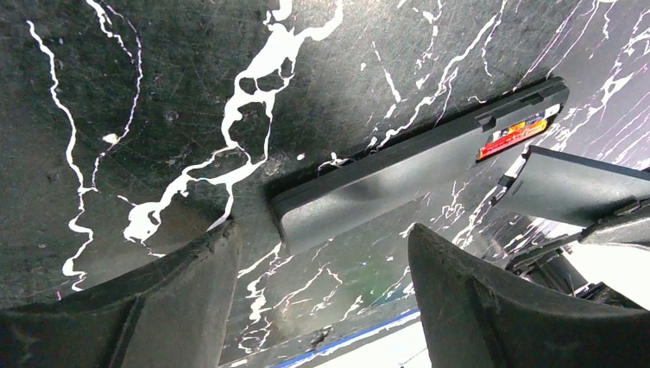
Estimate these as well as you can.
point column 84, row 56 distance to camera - 3.1 inches.
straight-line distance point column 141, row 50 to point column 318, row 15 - 1.7 inches.
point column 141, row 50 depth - 3.3 inches.
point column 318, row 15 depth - 3.8 inches.
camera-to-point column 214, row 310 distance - 4.7 inches.
